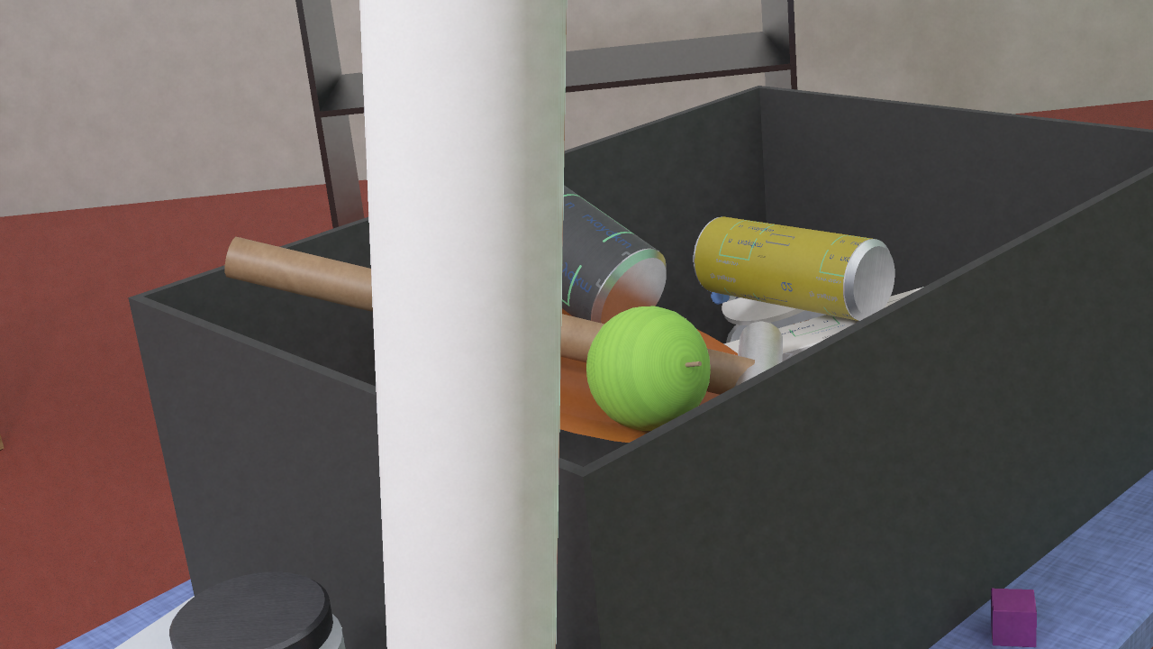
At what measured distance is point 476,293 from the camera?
18.43 inches

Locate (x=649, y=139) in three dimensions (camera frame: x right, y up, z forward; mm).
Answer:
(59, 148, 1173)

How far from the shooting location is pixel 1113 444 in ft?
3.173

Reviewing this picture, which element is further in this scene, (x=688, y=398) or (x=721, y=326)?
(x=721, y=326)

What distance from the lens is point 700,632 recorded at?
2.269 ft

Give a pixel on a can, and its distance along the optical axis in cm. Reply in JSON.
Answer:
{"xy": [794, 267], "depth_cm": 94.1}

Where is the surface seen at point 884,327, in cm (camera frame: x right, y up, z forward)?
(15.7, -0.2, 74.8)

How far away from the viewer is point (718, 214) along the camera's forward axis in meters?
1.250

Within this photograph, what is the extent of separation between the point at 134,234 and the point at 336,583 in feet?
11.137

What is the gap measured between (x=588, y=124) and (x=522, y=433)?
3.828 meters

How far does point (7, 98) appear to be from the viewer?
13.763 ft

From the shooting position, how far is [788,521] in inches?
28.50

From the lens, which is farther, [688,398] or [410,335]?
[688,398]

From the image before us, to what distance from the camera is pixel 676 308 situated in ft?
4.058

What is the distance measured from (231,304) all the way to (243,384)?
0.133 meters

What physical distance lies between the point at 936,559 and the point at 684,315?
45.0 centimetres

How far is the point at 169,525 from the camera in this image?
2.394 m

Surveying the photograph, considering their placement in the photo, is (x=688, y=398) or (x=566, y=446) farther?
(x=566, y=446)
